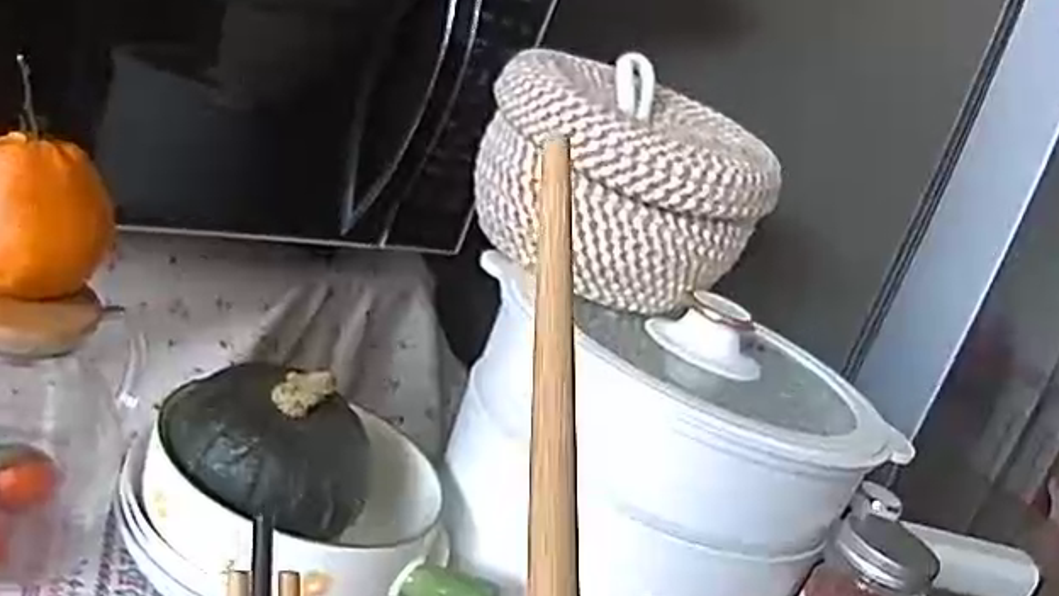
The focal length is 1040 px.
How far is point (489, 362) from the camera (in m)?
0.57
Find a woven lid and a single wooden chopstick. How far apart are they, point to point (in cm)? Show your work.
Woven lid: pixel (623, 170), depth ~ 51.8 cm
Single wooden chopstick: pixel (550, 461), depth ~ 14.6 cm
Gap across the image ~ 13.6 cm
Depth gap = 51.8 - 14.6 = 37.2 cm
Distance = sqrt(gap across the image**2 + depth gap**2) = sqrt(13.6**2 + 37.2**2) = 39.6 cm
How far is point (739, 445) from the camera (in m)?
0.49
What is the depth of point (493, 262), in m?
0.58
